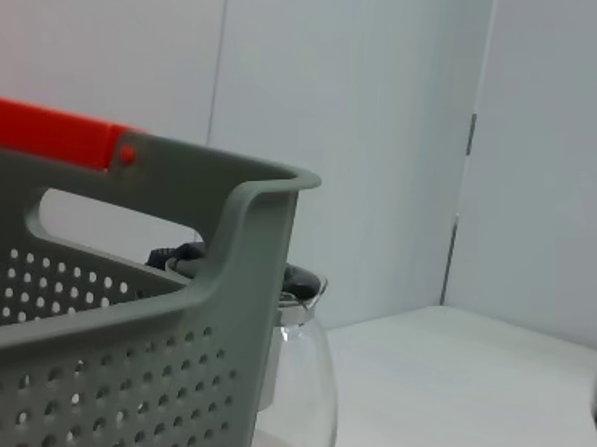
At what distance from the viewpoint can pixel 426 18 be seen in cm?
90.7

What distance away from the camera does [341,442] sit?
2.084 feet

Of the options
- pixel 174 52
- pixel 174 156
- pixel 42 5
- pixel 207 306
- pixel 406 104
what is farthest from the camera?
pixel 406 104

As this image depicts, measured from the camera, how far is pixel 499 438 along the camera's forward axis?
2.249 feet

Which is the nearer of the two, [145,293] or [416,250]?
[145,293]

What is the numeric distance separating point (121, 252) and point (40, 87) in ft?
0.446

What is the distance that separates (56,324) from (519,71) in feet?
2.630

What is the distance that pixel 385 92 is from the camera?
2.892 ft

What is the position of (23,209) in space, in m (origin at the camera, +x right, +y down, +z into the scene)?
(-0.139, -0.007, 0.502)

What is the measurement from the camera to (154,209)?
459 mm

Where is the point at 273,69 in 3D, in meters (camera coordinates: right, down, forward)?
(-0.019, -0.118, 0.749)

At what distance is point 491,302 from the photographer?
1.029m

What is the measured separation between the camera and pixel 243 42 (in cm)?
71.4

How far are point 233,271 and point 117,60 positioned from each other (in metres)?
0.316

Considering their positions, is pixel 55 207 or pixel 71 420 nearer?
pixel 71 420

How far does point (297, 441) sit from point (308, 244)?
30.5 cm

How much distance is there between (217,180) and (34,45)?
202 millimetres

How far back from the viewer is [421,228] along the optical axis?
987 mm

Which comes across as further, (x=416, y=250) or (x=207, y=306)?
(x=416, y=250)

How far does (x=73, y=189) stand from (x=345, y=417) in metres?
0.287

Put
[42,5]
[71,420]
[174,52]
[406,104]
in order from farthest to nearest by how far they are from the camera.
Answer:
[406,104], [174,52], [42,5], [71,420]

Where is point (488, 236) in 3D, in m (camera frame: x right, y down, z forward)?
(0.201, 0.014, 1.026)

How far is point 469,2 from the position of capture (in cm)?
96.6
